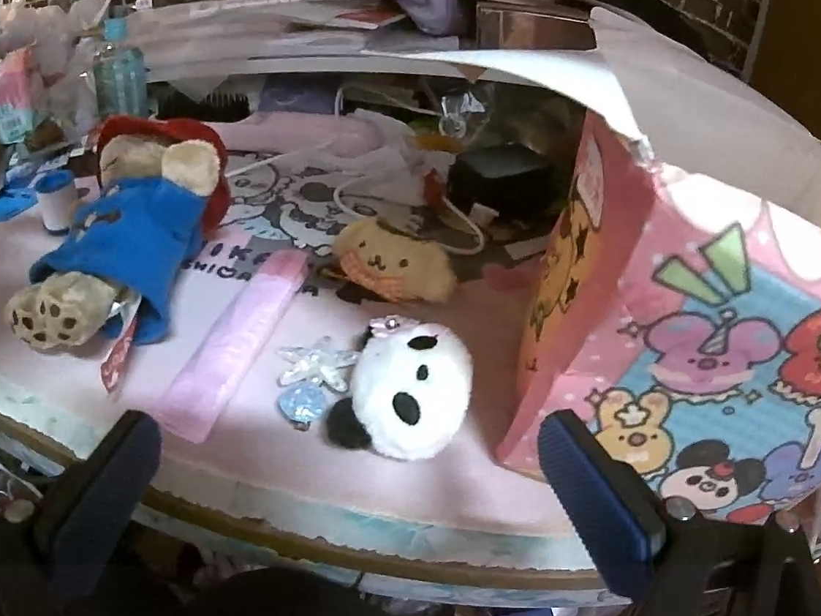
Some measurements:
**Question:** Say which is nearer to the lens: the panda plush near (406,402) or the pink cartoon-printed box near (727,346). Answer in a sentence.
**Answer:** Of the panda plush near (406,402) and the pink cartoon-printed box near (727,346), the shallower in depth is the pink cartoon-printed box.

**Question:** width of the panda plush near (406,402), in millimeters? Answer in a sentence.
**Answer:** The width of the panda plush near (406,402) is 46 millimeters.

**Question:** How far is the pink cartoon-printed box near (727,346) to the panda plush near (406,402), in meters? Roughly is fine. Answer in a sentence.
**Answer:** As the crow flies, the pink cartoon-printed box near (727,346) to the panda plush near (406,402) is 0.11 meters.

